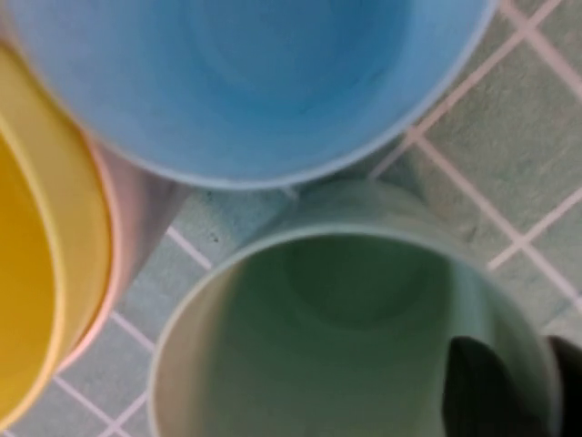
From where this photo was taken, how far away is the green cup @ x=346, y=301? Give it in inches.
7.4 inches.
Estimate the camera's range to pixel x=347, y=326. Give it in inches.
7.3 inches.
how far is it pixel x=162, y=327 to the green cup @ x=346, y=301
Give it in inches.
2.7 inches.
